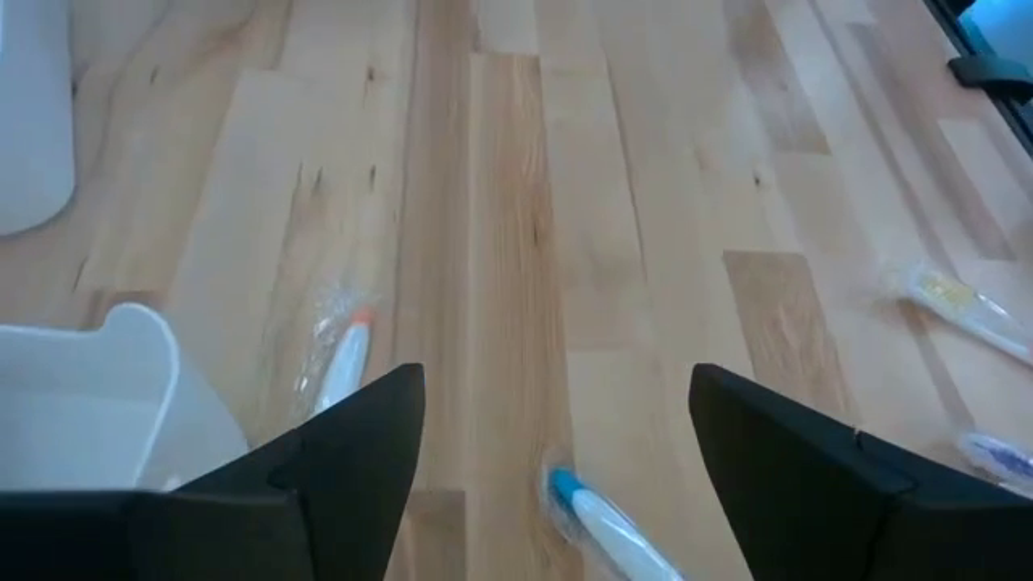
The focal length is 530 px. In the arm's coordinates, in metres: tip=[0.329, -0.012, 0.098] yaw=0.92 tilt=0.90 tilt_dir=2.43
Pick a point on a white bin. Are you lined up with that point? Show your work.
White bin: pixel (117, 420)
Spot straight below the gripper: (525, 493)
Offset right in the image ≈ -0.156 m
Offset up in the image ≈ 0.022 m
Image right, in the arm's axes = (cos(yaw), sin(yaw)) = (cos(0.92), sin(0.92)) = (0.606, 0.796)
Image up, in the arm's axes = (-sin(yaw), cos(yaw)) = (-0.796, 0.606)
Move = offset right · image right + offset up · image up = -0.156 · (0.606, 0.796) + 0.022 · (-0.796, 0.606) = (-0.112, -0.111) m
New position = tip + move = (0.329, -0.012) + (-0.112, -0.111) = (0.217, -0.123) m
Length of the move = √((-0.112)² + (-0.111)²) = 0.158 m
Lined up (within 0.02 m)? 0.158 ≥ 0.02, so no
